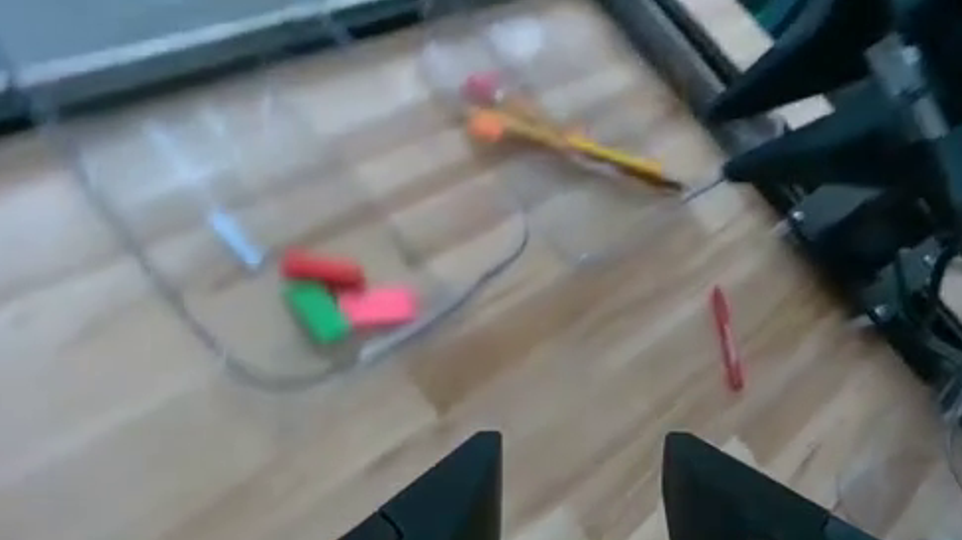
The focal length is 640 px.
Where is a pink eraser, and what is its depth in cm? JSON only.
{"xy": [383, 307], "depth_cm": 40.0}
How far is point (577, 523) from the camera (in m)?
0.395
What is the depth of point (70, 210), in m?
0.362
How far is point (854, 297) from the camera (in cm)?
55.4
